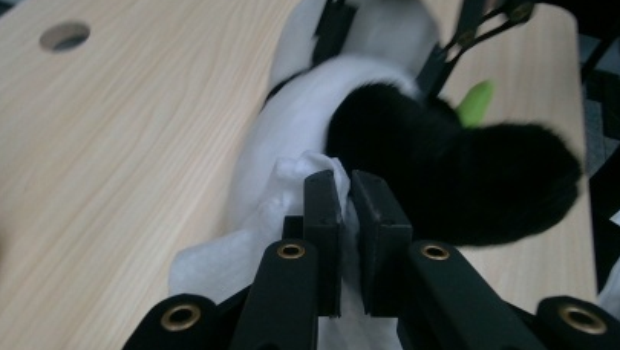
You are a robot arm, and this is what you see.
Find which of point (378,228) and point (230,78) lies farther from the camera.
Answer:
point (230,78)
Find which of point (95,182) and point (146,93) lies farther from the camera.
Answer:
point (146,93)
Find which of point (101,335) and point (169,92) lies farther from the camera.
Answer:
point (169,92)
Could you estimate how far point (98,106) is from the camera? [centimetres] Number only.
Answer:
29.9
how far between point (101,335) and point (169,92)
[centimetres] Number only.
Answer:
20.5
